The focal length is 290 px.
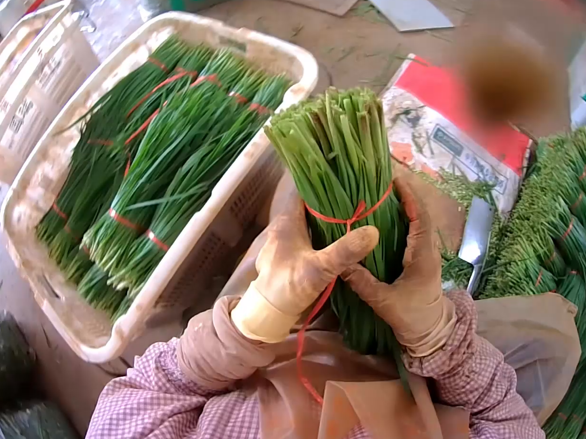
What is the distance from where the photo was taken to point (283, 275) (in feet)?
0.75

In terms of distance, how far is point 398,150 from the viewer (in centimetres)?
81.4

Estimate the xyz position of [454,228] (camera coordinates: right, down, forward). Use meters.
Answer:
(0.467, 0.028, 0.752)

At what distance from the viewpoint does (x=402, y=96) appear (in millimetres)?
861

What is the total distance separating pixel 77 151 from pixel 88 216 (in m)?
0.18

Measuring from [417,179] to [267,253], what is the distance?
0.69 m

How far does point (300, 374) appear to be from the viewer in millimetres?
252

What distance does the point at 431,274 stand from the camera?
23.2 centimetres

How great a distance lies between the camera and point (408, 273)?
0.785 feet

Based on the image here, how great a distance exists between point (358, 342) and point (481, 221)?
678 millimetres

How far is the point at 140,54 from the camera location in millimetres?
574

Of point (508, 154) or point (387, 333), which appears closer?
point (387, 333)

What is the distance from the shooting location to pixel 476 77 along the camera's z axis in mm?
911

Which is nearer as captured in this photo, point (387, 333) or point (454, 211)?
point (387, 333)

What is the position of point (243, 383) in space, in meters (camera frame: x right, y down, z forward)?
(-0.052, 0.178, 0.278)

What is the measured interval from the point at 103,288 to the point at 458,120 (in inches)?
44.05

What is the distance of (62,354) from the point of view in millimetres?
683

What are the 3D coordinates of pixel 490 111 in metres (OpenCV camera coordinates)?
(0.740, -0.396, 0.853)

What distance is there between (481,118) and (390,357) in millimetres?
951

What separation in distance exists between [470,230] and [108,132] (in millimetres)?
983
